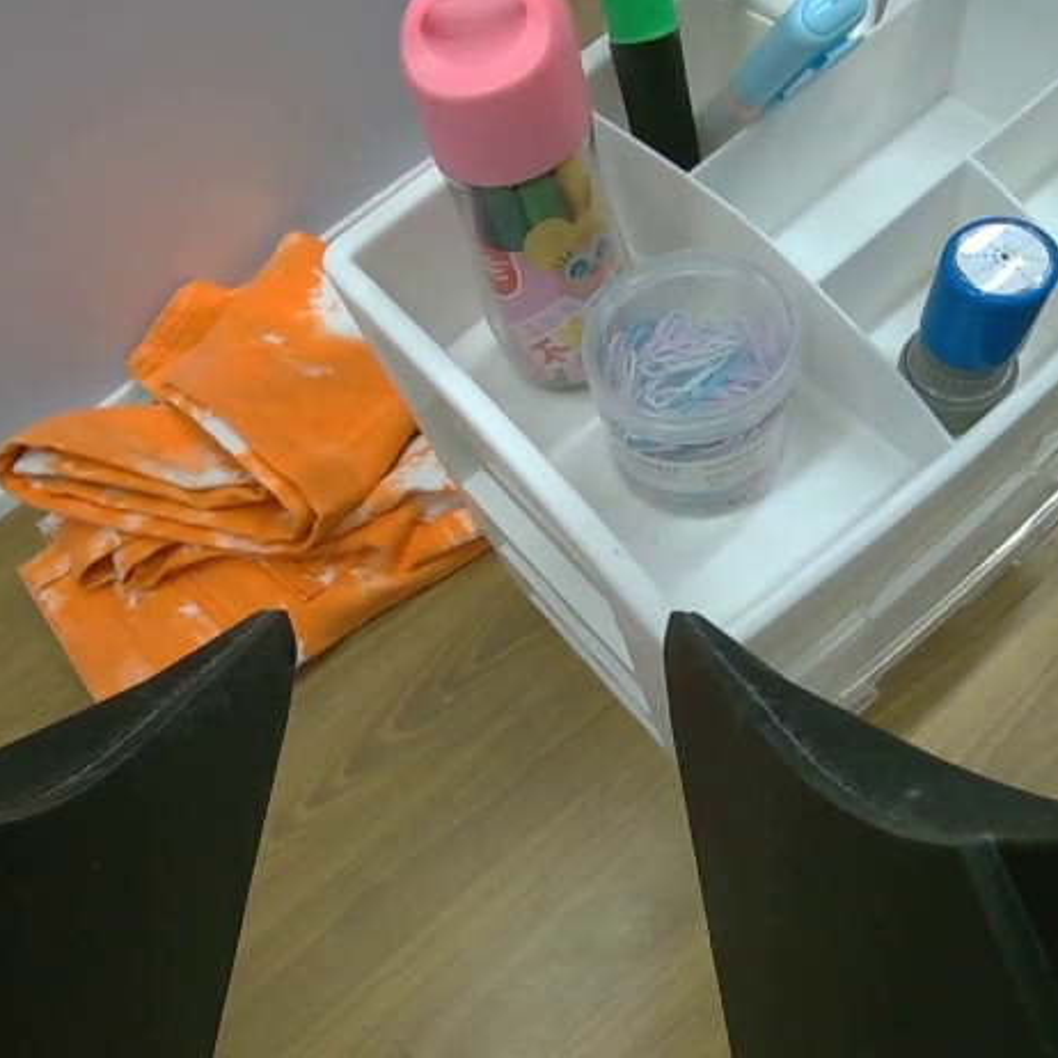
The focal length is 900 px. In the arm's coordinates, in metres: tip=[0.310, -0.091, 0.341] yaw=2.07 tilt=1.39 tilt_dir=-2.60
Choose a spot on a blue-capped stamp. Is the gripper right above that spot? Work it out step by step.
Blue-capped stamp: pixel (978, 314)
Spot straight below the gripper: (664, 878)
Gap right in the picture ~ 0.113 m
Gap up in the picture ~ 0.096 m
Picture right, in the arm's axes = (cos(yaw), sin(yaw)) = (cos(2.07), sin(2.07)) = (-0.479, 0.878)
Picture up, in the arm's axes = (-sin(yaw), cos(yaw)) = (-0.878, -0.479)
Move = gap right * picture right + gap up * picture up = 0.113 * (-0.479, 0.878) + 0.096 * (-0.878, -0.479) = (-0.138, 0.053) m
Goal = tip + move = (0.310, -0.091) + (-0.138, 0.053) = (0.172, -0.038) m
Distance to move = sqrt((-0.138)**2 + 0.053**2) = 0.148 m
Lined up (within 0.02 m)? 0.148 >= 0.02, so no
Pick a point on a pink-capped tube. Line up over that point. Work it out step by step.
Pink-capped tube: pixel (516, 166)
Spot straight below the gripper: (664, 878)
Gap right in the picture ~ 0.005 m (measured parallel to the ground, though from here the point appears left of the landing spot)
Gap up in the picture ~ 0.127 m
Picture right, in the arm's axes = (cos(yaw), sin(yaw)) = (cos(2.07), sin(2.07)) = (-0.479, 0.878)
Picture up, in the arm's axes = (-sin(yaw), cos(yaw)) = (-0.878, -0.479)
Move = gap right * picture right + gap up * picture up = 0.005 * (-0.479, 0.878) + 0.127 * (-0.878, -0.479) = (-0.114, -0.056) m
Goal = tip + move = (0.310, -0.091) + (-0.114, -0.056) = (0.196, -0.147) m
Distance to move = sqrt((-0.114)**2 + (-0.056)**2) = 0.127 m
Lined up to begin with (within 0.02 m)? 0.127 >= 0.02, so no
